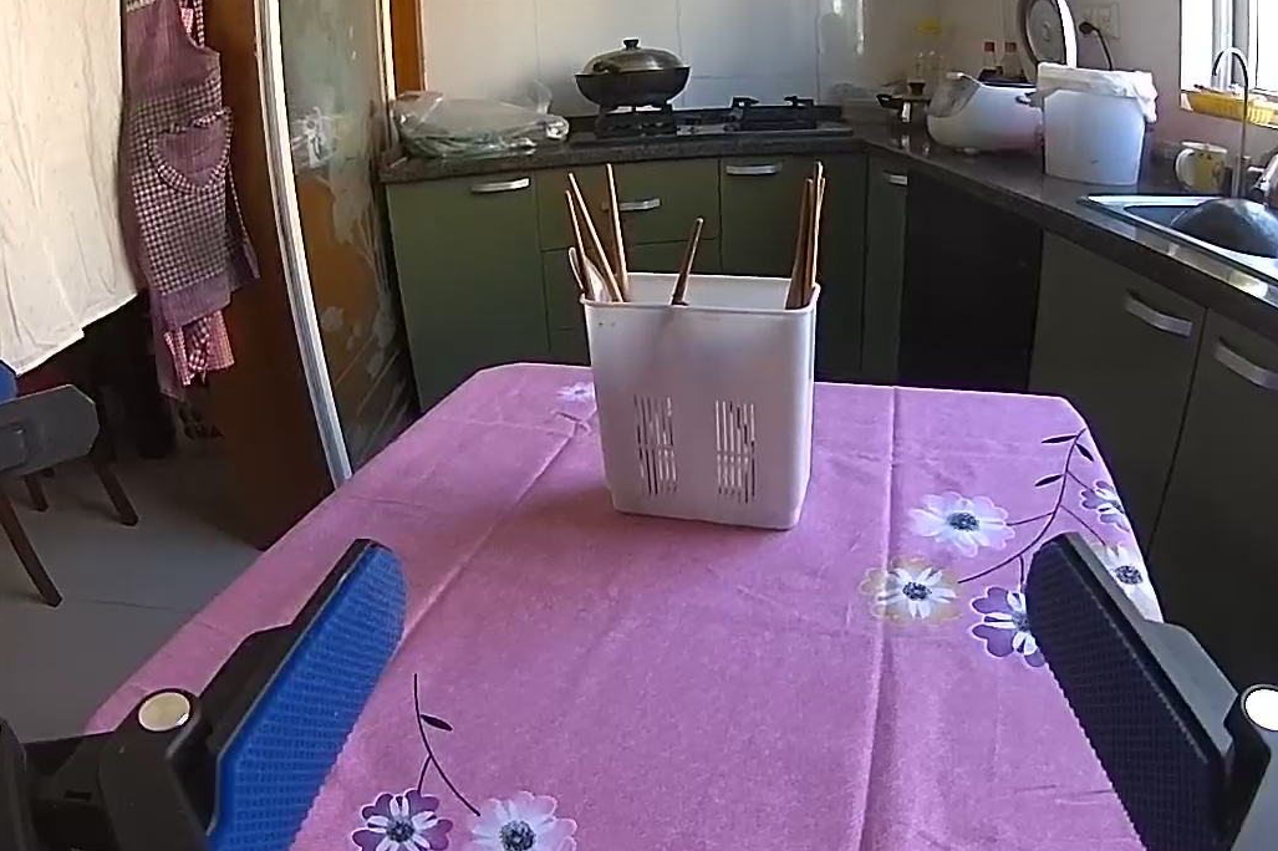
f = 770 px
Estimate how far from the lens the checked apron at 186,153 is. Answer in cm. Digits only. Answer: 115.8
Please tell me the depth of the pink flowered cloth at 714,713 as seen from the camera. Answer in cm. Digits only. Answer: 35.0
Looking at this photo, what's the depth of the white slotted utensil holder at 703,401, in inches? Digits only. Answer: 18.5
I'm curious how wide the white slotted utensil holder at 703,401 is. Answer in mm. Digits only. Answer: 136
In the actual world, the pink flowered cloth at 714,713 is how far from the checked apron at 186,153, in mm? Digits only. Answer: 1373
